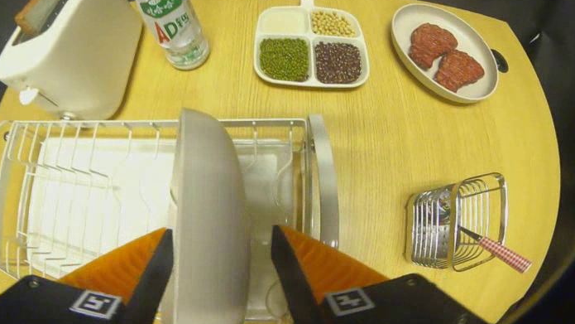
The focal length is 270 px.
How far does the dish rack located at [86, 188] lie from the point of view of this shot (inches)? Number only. 10.7
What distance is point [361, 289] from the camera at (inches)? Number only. 3.3
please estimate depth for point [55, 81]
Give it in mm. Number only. 191
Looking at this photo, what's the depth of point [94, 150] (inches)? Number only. 11.2
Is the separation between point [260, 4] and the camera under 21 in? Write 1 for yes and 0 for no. 1
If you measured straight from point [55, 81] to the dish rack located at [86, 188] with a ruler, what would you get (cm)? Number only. 16.0
